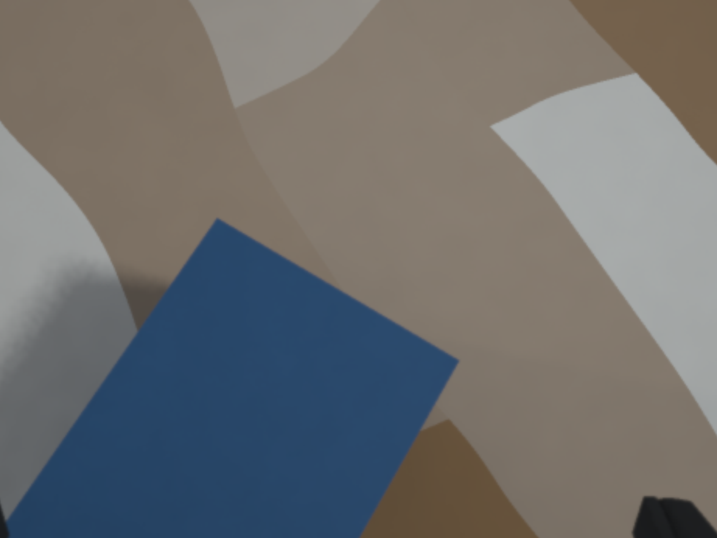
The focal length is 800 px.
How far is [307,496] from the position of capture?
11.2 cm

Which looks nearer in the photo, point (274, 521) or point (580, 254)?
point (274, 521)

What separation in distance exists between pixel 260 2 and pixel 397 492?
119 mm

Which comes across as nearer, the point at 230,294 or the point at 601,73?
the point at 230,294

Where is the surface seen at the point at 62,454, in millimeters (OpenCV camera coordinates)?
(-41, 26, 113)

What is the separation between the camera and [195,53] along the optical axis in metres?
0.190

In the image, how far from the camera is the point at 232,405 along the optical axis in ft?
0.379

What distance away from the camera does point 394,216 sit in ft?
0.591

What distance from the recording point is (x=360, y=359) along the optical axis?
0.387ft

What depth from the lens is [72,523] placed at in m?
0.110

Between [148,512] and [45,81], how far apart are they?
117 millimetres

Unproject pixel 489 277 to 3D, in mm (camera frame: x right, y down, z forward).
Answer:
(29, 2, 177)

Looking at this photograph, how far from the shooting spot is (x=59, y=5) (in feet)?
0.631

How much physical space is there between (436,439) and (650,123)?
0.297 feet

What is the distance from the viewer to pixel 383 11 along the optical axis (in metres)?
0.195

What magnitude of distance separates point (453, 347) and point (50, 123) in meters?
0.104
